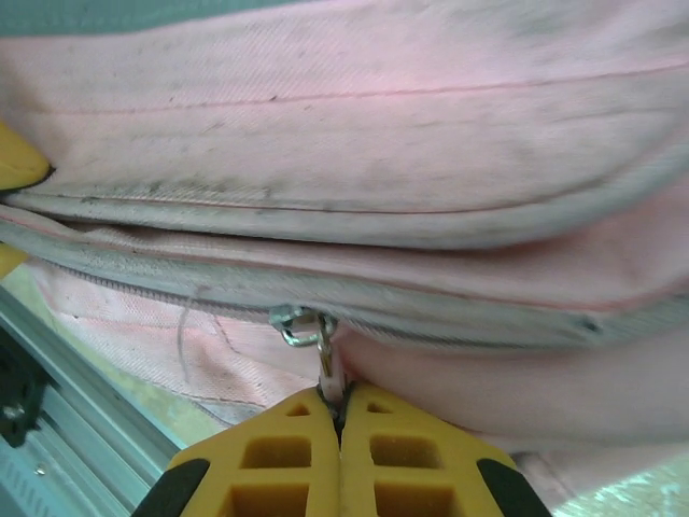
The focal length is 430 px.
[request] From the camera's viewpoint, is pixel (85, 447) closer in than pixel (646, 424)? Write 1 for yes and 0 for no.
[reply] 0
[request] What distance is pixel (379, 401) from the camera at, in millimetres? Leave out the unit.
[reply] 83
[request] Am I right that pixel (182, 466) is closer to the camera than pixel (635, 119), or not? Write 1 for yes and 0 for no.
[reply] 1
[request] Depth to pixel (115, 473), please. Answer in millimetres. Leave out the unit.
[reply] 292
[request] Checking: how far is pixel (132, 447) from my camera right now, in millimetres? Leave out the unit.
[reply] 283
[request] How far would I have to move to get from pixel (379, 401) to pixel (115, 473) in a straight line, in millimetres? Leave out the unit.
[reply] 292
